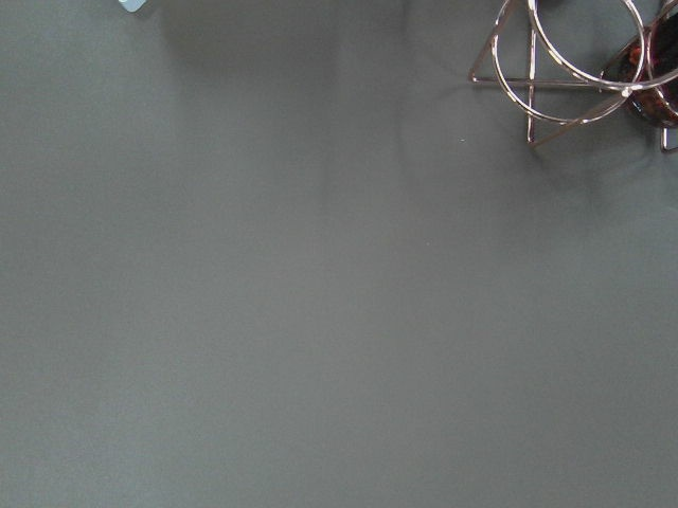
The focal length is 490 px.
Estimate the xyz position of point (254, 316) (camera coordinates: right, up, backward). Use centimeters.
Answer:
(-5.8, -4.1, -33.7)

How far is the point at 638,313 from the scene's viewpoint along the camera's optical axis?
33.2cm

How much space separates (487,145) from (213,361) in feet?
0.783

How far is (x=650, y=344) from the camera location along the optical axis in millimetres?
332

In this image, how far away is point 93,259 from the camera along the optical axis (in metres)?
0.340

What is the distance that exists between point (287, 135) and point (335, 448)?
0.708ft

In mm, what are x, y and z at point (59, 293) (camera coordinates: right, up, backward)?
(-193, -25, -340)

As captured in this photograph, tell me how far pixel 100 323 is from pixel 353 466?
0.199m

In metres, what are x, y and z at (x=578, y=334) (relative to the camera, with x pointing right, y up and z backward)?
(0.162, -0.053, -0.333)

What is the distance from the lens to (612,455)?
0.331 m

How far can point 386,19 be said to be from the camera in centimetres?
34.0

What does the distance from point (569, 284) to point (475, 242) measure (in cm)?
6.9

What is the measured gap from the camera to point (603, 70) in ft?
1.102

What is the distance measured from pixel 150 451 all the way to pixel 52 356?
0.311ft

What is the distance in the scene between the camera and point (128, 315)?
1.113 ft

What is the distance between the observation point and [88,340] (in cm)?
33.9

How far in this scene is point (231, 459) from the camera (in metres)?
0.336

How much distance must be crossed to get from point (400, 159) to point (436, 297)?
9.8 cm
